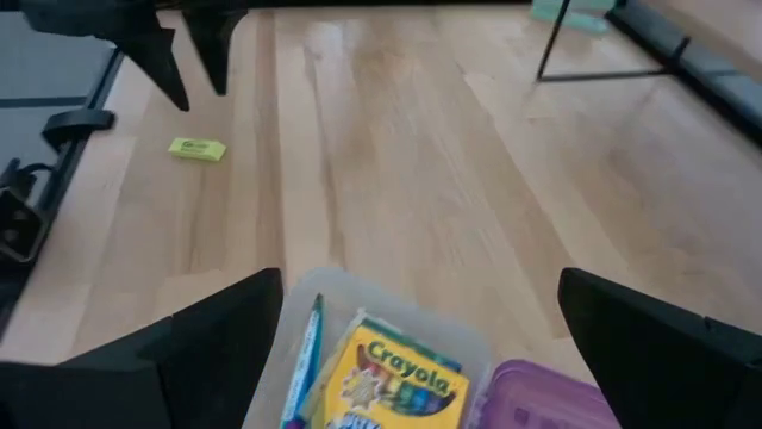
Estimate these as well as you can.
Would a person carrying the purple lid at (x=548, y=399) over to the yellow-green crayon box at (x=381, y=381) have to move it toward the right or the left side of the photo?
A) left
B) right
Answer:
A
So in this shot, is the pencil-like stick at (x=304, y=359) right or left of the purple lid at (x=548, y=399)?
A) left
B) right
Answer:
A
